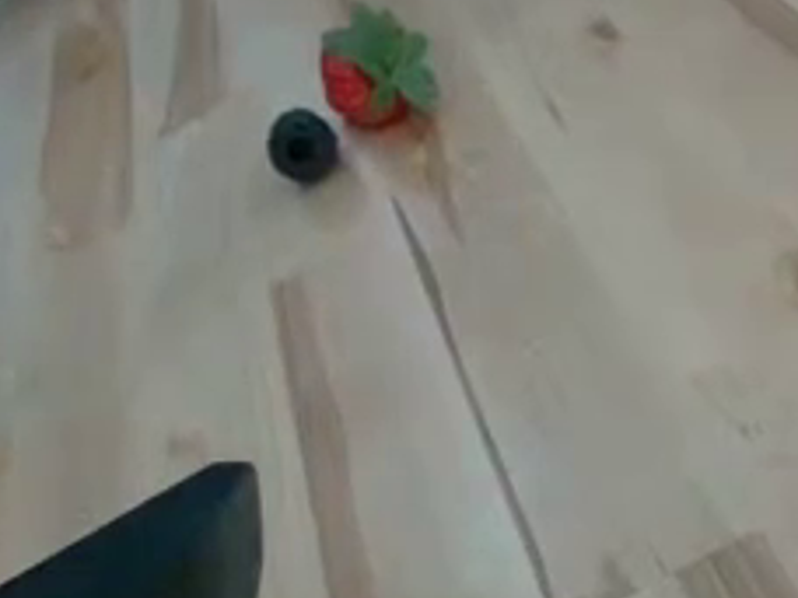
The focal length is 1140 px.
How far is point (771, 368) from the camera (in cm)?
24.8
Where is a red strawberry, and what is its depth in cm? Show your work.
Pixel: (383, 89)
Edge pixels: (325, 78), (426, 50)
Span in the image = sqrt((426 - 325)**2 + (78 - 50)**2) = 105 px
Real span ~ 3.6 cm
Distance from the camera = focal length * real span / span in the image = 1140 * 3.6 / 105 = 39.1 cm
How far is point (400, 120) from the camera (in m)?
0.383
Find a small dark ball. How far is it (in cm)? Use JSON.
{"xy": [302, 141], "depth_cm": 37.4}
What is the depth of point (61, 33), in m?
0.575
